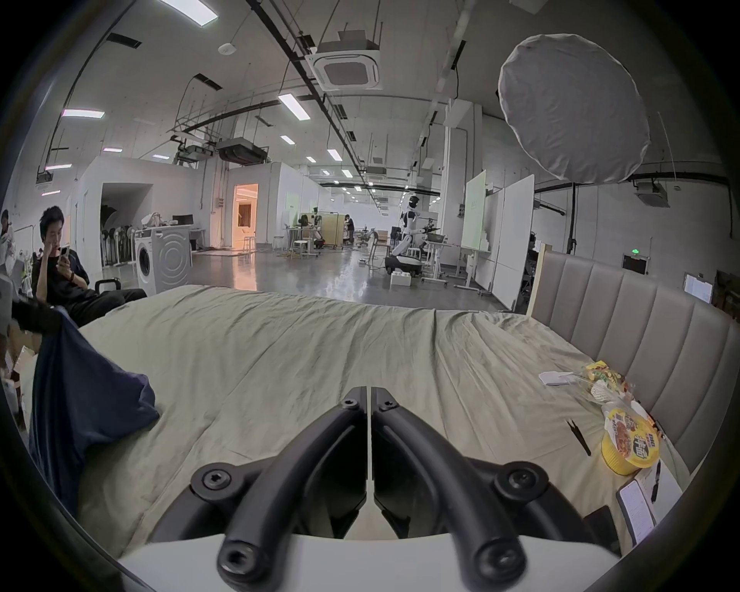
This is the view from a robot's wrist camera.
> Does the camera see the spot at pixel x=363, y=359 at a greater distance than the spot at pixel x=520, y=207? (Y/N)
N
> Is the spot at pixel x=393, y=303 less than 4 metres out from the lens? (Y/N)
Y
> Work out which of the spot at pixel x=358, y=226 and the spot at pixel x=293, y=350 is closer to the camera.
It's the spot at pixel x=293, y=350.
